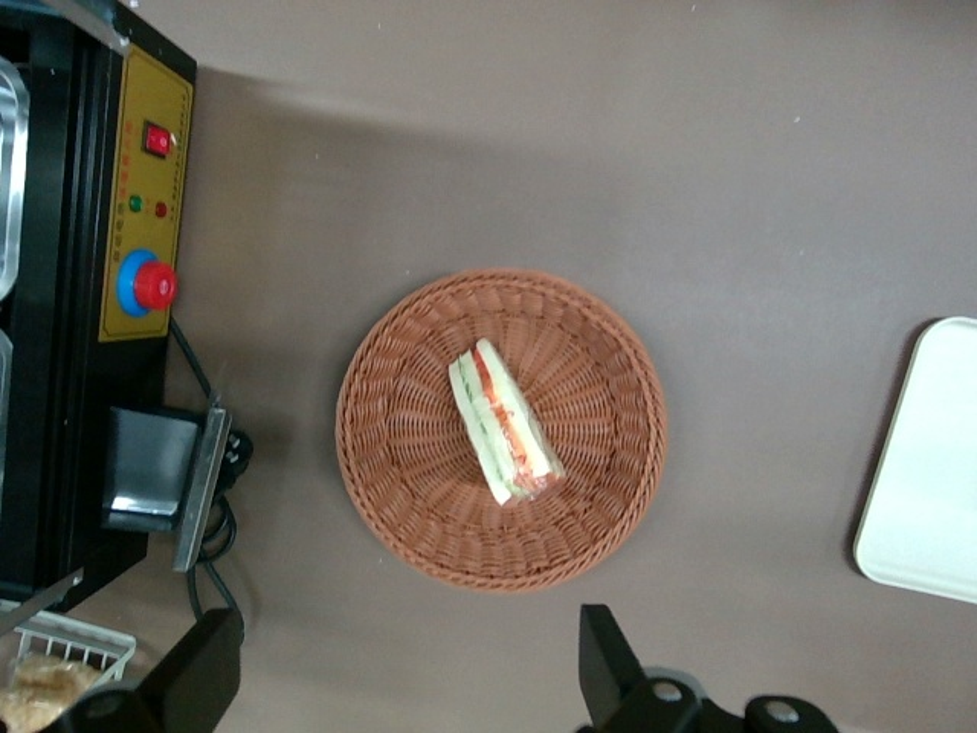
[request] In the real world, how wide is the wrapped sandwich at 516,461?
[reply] 5.4 centimeters
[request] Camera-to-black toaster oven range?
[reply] 42.8 centimeters
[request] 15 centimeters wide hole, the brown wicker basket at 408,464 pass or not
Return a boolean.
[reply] false
